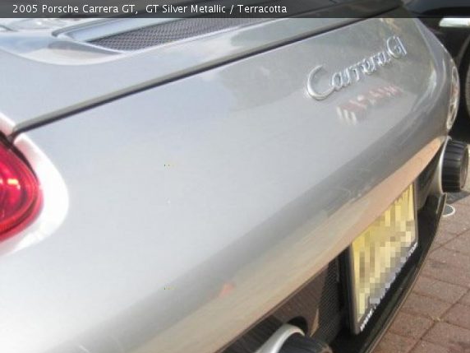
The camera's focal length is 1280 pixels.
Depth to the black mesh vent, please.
Looks like 2.50 m.
